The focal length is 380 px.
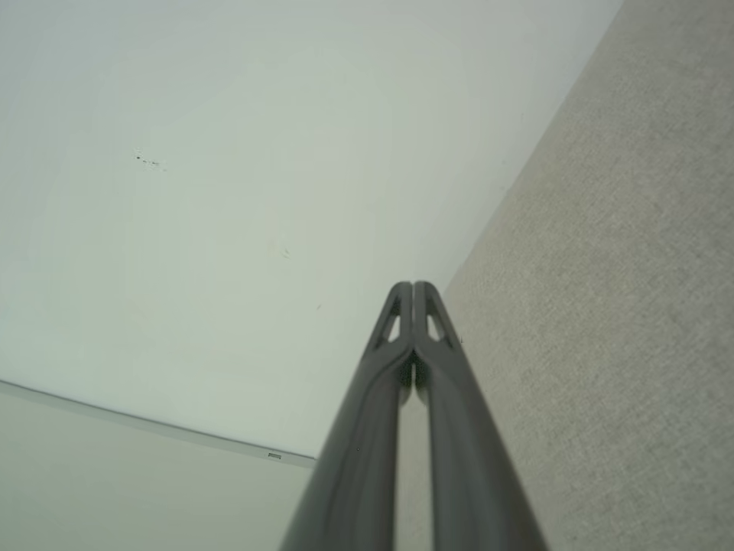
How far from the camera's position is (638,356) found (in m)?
0.171

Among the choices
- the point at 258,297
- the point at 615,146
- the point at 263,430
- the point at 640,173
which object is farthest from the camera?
the point at 263,430

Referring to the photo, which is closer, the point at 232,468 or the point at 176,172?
the point at 176,172

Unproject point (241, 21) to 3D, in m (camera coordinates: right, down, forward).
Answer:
(-0.168, -0.343, 0.513)

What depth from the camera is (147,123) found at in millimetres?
592

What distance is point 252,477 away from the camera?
1.124m

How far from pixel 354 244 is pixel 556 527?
55.0 centimetres

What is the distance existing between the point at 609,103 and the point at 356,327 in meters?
0.629

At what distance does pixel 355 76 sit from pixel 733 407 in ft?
1.804

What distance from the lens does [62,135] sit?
1.940 feet

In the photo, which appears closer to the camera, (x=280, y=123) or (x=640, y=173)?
(x=640, y=173)

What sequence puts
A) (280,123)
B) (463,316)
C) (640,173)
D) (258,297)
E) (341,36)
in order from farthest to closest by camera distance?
(258,297), (280,123), (341,36), (463,316), (640,173)

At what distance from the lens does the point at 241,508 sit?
1048mm

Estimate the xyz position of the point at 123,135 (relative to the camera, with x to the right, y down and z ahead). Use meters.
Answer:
(-0.367, -0.213, 0.596)

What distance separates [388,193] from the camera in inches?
24.56

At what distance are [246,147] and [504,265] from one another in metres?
0.465

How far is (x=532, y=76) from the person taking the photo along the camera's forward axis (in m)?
0.493

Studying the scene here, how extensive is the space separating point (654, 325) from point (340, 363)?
29.82 inches

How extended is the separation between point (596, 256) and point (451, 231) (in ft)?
1.421

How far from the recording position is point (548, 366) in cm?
23.2

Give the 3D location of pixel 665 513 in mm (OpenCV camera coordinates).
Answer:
(125, 101, 140)

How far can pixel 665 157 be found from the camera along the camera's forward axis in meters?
0.188

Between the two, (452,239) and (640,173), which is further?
(452,239)
